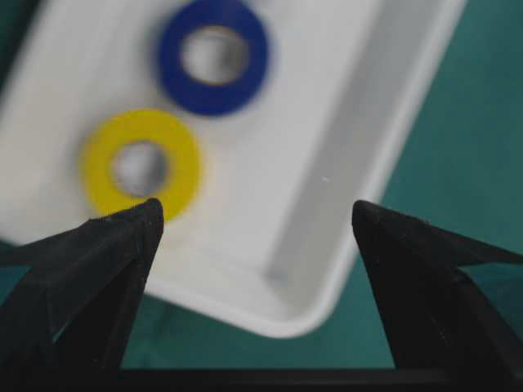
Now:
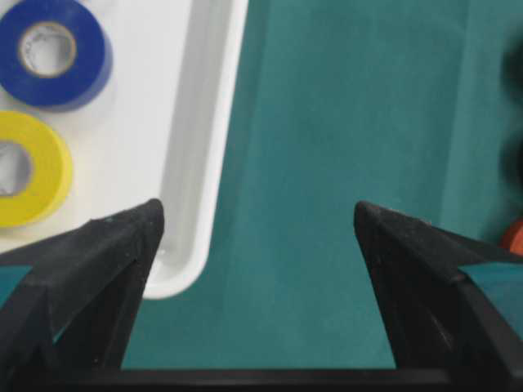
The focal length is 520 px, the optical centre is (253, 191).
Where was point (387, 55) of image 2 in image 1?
out of view
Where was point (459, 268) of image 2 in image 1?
on the gripper
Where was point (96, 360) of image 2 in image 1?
on the gripper
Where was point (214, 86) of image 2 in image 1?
[375, 132]
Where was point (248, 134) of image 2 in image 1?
[388, 180]
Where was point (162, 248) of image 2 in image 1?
[277, 279]
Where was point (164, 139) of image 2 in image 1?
[302, 168]
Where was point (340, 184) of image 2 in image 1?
hidden
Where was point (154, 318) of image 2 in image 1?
[255, 346]
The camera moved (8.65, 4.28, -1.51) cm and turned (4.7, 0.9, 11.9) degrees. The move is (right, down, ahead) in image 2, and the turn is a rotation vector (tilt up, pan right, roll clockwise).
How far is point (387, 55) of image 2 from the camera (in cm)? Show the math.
Same point in image 1: out of view, so can't triangulate
Depth by eye ≈ 36.6 cm
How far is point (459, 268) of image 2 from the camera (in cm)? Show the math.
Same point in image 1: it moves with the camera, so can't triangulate
Depth by eye ≈ 9.9 cm
